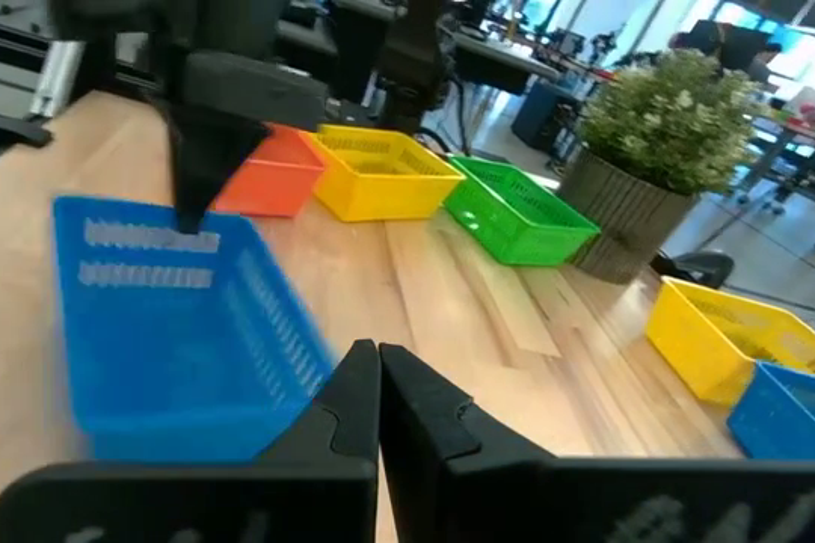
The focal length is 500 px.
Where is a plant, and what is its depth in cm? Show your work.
Position in the image: (666, 127)
Edges: (646, 181), (699, 53)
Apparent span = √((699 - 646)² + (181 - 53)²) = 139 px
True span ≈ 13.0 cm
Distance from the camera = focal length · true span / apparent span = 500 · 13.0 / 139 = 46.8 cm
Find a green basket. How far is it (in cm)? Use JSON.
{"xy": [515, 217], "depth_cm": 47.5}
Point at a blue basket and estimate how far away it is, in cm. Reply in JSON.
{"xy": [775, 424], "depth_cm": 34.2}
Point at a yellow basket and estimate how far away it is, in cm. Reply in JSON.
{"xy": [767, 334], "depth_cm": 48.8}
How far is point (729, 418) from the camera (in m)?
0.378
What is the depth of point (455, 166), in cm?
55.4
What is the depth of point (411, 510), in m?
0.077
